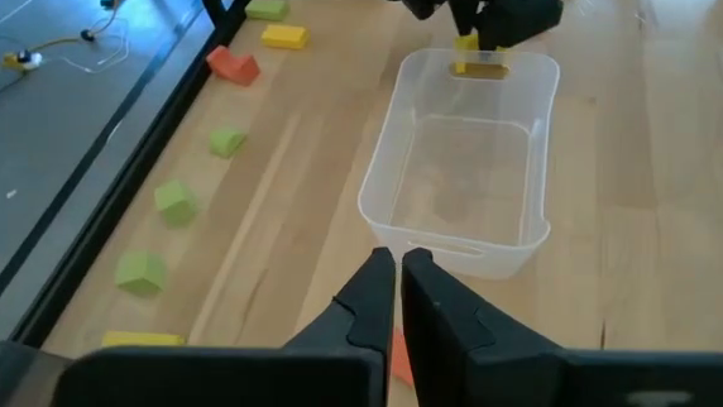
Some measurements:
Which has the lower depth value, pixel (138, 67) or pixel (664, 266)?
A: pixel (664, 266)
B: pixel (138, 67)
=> A
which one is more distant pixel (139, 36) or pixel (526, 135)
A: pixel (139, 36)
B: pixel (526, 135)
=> A
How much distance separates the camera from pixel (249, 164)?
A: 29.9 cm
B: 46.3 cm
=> B
